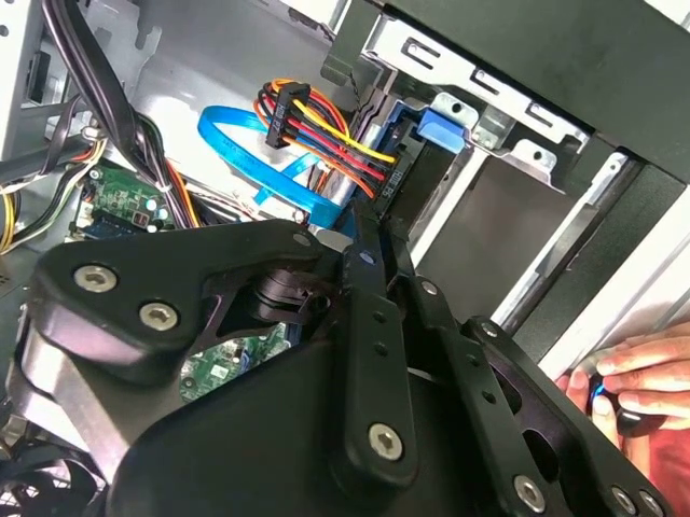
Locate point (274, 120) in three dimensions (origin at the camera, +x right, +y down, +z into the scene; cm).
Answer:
(-2.6, -5.2, 16.4)

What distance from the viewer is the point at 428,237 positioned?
0.17 m

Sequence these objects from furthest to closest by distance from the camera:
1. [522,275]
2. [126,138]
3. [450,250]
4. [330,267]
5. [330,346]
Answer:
[450,250] > [126,138] > [522,275] > [330,267] > [330,346]

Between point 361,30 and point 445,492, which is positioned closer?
point 445,492

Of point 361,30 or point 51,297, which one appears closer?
point 51,297

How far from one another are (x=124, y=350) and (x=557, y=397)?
0.310 feet

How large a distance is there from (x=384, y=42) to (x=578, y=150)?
0.08 meters

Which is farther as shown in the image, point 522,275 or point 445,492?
point 522,275

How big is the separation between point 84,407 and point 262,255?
0.04 meters

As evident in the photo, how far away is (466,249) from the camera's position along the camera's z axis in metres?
0.27

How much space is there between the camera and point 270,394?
0.07 metres

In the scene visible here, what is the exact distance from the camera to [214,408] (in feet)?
0.21

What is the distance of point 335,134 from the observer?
6.51 inches

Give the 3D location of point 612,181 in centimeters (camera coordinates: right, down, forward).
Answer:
(9.7, -2.7, 15.2)

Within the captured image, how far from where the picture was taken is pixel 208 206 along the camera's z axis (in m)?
0.27

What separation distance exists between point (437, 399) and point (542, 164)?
11.1 cm

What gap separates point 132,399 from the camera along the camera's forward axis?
0.07 meters

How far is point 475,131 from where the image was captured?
15.7 centimetres

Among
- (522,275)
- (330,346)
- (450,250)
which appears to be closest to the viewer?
(330,346)

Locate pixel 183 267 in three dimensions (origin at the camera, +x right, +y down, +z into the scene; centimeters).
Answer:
(-3.0, 0.2, 8.2)

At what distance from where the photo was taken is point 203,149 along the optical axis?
311 mm

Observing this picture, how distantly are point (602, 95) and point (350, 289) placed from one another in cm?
10.7

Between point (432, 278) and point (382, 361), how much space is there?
23.6 cm
